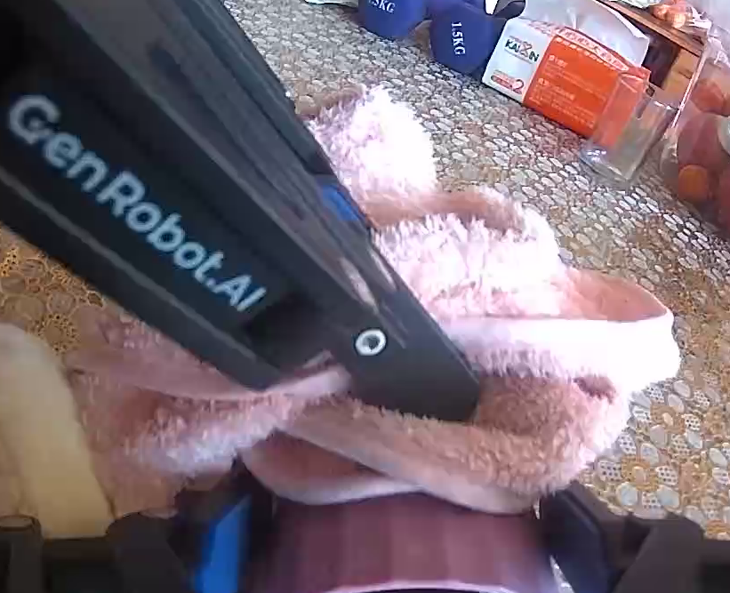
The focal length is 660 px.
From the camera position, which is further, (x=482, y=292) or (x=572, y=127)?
(x=572, y=127)

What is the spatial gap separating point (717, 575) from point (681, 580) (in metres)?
0.01

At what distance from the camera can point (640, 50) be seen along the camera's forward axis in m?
0.51

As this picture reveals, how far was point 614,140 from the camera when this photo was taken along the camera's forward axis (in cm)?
46.7

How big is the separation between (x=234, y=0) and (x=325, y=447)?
54.2 centimetres

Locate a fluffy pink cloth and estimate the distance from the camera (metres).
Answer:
[512, 301], 0.139 metres

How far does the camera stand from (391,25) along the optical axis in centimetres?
57.4

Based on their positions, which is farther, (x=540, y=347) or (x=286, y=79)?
(x=286, y=79)

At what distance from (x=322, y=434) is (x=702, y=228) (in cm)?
46.6

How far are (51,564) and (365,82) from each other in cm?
45.5

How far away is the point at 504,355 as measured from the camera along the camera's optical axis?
0.13 meters

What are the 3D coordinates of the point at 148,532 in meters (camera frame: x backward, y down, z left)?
(-0.085, 0.032, 0.031)

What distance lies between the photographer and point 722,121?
19.49 inches

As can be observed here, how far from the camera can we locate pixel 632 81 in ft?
1.52

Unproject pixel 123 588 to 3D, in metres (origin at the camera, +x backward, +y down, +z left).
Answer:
(-0.071, 0.035, 0.030)

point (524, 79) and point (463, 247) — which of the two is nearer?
point (463, 247)

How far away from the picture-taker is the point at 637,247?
1.349 ft

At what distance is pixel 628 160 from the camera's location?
46.6cm
